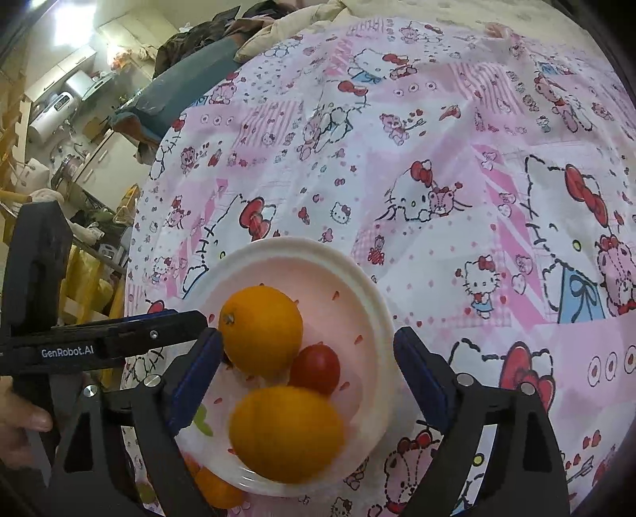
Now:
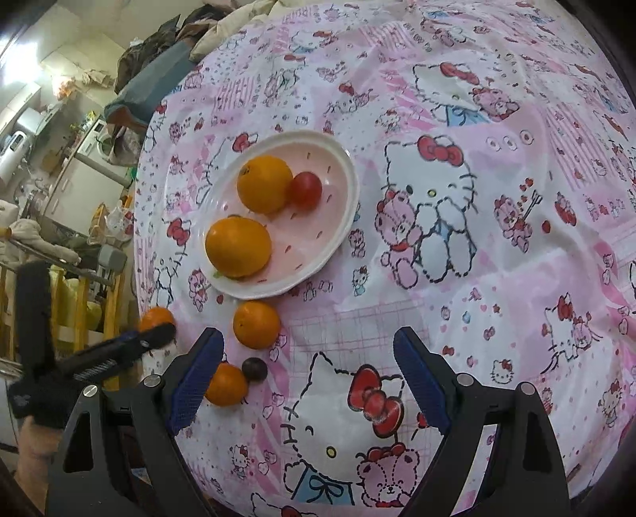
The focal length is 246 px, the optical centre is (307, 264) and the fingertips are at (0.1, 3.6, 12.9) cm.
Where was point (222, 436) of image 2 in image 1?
out of view
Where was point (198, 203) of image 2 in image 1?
[184, 290]
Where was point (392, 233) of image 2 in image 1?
[400, 488]
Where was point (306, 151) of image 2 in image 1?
[333, 287]
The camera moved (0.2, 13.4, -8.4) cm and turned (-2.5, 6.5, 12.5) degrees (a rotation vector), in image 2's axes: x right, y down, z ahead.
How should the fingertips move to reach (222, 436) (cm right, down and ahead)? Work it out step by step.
Same point in image 1: out of view, so can't triangulate
Depth by eye ≈ 19.0 cm
Right of the camera ≈ -8.6 cm
Down from the camera ≈ 17.1 cm
From the fingertips = (right, down, depth) - fingertips = (-8.6, 17.1, 19.0) - (0.1, 3.6, 12.9) = (-8.7, 13.5, 6.1) cm
Is that point where the fingertips would close? no
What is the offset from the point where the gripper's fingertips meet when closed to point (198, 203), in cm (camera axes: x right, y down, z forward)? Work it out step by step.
Same point in image 1: (184, 290)
Lens distortion: too large to triangulate
Depth by eye ≈ 31.2 cm
Right of the camera ≈ -15.3 cm
Down from the camera ≈ -8.6 cm
From the fingertips = (right, down, depth) - fingertips = (-15.3, -8.6, 31.2) - (0.1, 3.6, 12.9) = (-15.4, -12.2, 18.3) cm
Is that point where the fingertips would close? no
